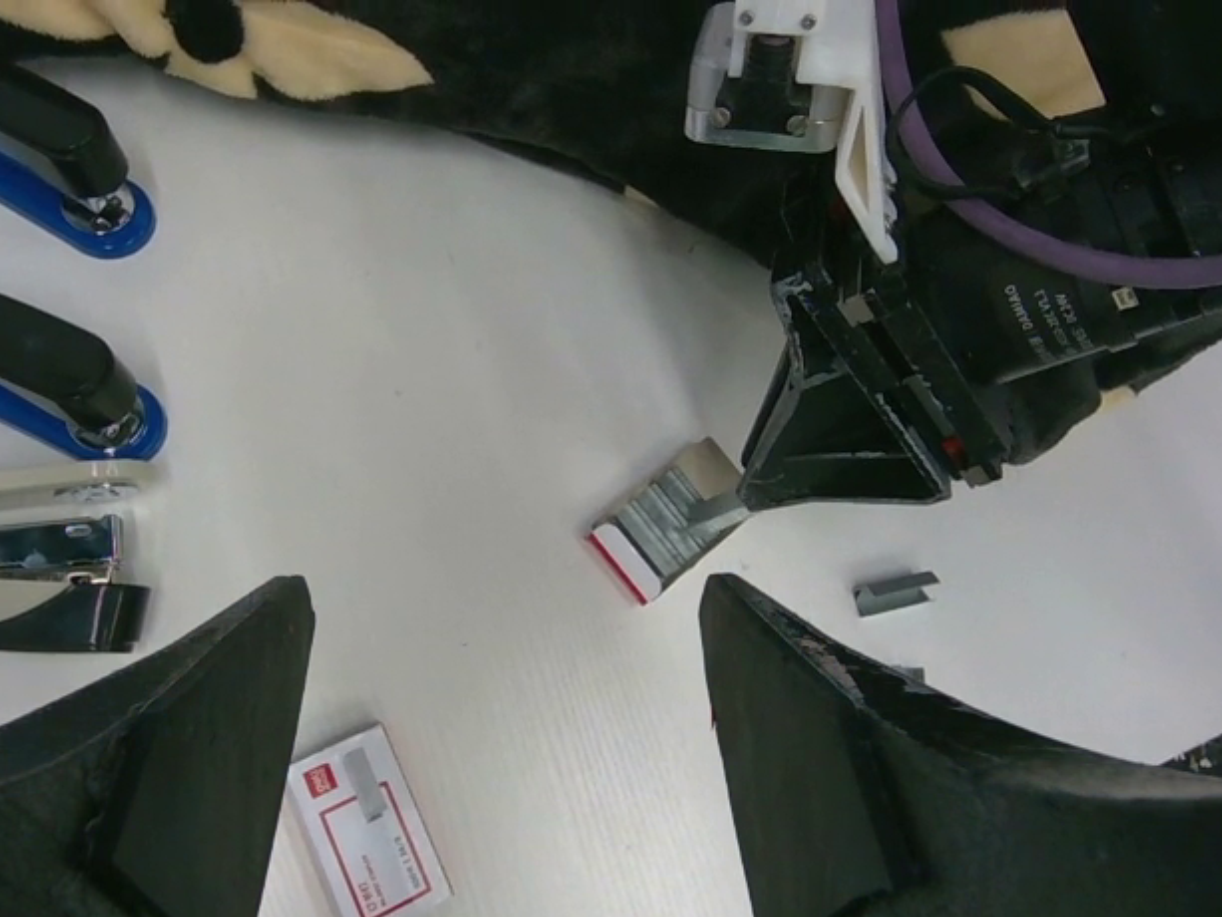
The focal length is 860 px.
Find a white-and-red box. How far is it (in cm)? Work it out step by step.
Location: (345, 786)
Edge pixels: (317, 857), (418, 814)
Apparent size = √((418 - 317)² + (857 - 814)²) = 110 px
True size ≈ 3.8 cm
Depth = focal length × true size / apparent size = 860 × 3.8 / 110 = 29.7 cm
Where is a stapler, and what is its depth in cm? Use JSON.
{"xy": [24, 140], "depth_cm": 30.7}
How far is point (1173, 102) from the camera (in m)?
0.193
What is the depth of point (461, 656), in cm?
34.8
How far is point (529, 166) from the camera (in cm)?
41.7
